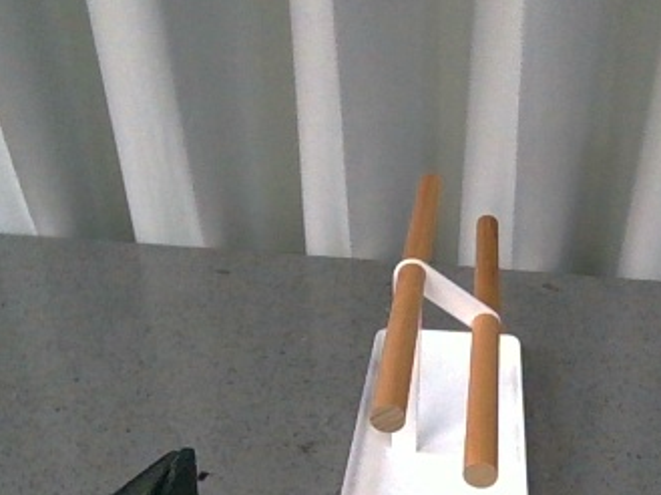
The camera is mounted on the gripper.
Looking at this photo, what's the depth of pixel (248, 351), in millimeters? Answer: 609 millimeters
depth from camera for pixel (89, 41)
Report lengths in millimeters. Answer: 719 millimeters
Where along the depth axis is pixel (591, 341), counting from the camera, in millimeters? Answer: 607 millimeters
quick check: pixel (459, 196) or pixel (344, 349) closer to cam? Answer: pixel (344, 349)
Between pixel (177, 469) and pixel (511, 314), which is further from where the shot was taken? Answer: pixel (511, 314)
